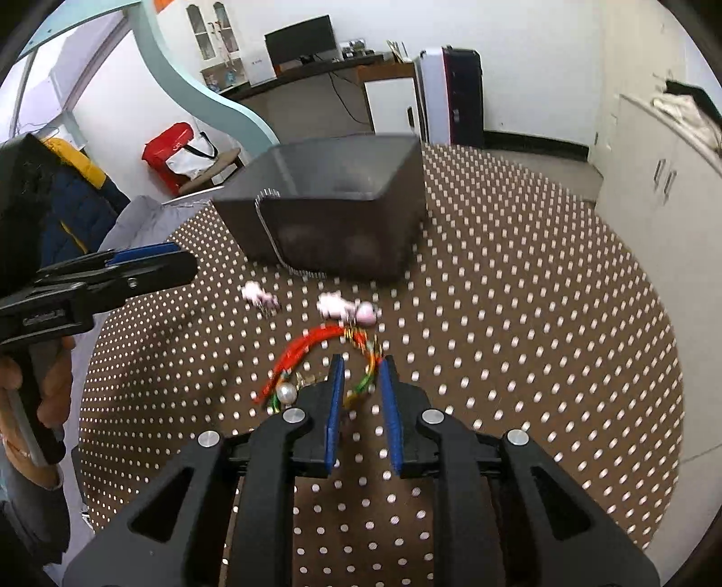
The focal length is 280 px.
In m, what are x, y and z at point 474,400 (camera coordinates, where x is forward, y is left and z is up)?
(0.125, -0.057, -0.052)

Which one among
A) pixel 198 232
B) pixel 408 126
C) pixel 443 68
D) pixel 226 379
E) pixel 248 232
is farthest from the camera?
pixel 408 126

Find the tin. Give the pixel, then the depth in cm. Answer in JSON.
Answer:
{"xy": [334, 217], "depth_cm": 14.6}

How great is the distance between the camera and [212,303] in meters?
0.21

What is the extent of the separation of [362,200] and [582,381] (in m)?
0.15

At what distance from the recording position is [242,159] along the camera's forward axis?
1.69 metres

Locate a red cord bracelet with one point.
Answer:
[312,348]

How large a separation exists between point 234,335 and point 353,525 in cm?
14.4

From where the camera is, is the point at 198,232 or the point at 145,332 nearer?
the point at 145,332

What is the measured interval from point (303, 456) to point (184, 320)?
0.639ft

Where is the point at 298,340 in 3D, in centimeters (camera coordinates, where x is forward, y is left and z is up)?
(16.7, 3.8, -2.7)

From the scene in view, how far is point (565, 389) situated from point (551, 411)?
1.5 cm

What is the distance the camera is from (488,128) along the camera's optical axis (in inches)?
63.93

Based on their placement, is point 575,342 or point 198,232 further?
point 198,232

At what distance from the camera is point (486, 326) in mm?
148

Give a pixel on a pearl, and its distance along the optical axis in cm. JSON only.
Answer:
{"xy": [285, 393], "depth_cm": 14.2}

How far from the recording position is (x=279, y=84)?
1.31 m

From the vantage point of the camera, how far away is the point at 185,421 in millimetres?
145

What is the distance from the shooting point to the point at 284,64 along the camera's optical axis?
1458 millimetres

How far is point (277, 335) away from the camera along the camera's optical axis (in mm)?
175
